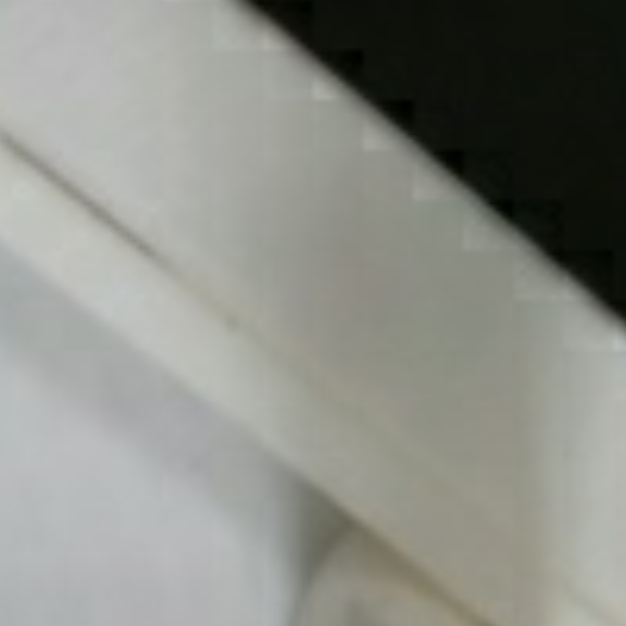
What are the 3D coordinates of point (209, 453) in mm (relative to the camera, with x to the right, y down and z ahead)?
(-16, 12, 152)

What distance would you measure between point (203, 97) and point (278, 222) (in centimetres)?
1.2

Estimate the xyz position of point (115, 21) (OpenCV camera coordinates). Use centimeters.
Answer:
(-2.3, -1.9, 12.0)

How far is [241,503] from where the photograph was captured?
0.500 feet

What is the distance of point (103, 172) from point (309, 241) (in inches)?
0.98

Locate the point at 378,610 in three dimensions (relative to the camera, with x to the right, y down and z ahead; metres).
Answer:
(0.009, 0.023, 0.132)

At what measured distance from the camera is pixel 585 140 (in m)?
0.147

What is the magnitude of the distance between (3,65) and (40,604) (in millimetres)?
53

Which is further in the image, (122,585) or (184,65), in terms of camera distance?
(122,585)

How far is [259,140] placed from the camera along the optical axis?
121mm

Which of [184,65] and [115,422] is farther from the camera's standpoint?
[115,422]

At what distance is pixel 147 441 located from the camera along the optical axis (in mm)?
152

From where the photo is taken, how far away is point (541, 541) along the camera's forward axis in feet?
0.409

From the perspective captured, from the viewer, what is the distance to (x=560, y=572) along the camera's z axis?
0.410 feet

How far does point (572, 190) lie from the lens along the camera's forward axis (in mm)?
148

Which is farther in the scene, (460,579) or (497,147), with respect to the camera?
(497,147)

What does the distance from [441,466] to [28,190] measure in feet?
0.175

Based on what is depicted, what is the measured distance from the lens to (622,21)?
0.146 m

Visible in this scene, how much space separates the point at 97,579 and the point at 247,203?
0.167ft

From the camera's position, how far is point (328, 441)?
0.125 metres
